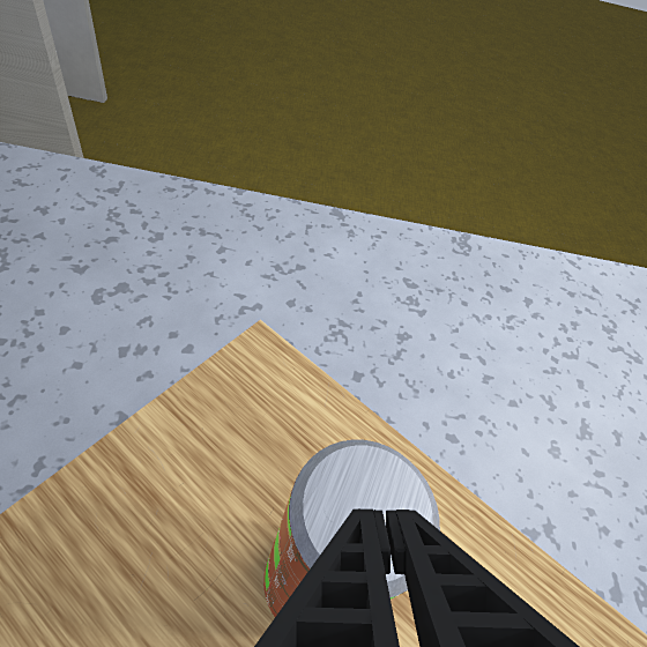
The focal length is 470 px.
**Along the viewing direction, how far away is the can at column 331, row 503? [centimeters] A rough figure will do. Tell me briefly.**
Estimated at 16 cm.

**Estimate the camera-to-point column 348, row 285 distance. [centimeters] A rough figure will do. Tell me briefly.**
Around 41 cm.

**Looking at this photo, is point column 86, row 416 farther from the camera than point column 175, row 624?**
Yes

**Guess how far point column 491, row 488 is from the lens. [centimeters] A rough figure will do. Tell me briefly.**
Somewhere near 32 cm.

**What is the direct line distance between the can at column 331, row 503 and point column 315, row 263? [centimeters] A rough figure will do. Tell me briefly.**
That's roughly 28 cm.

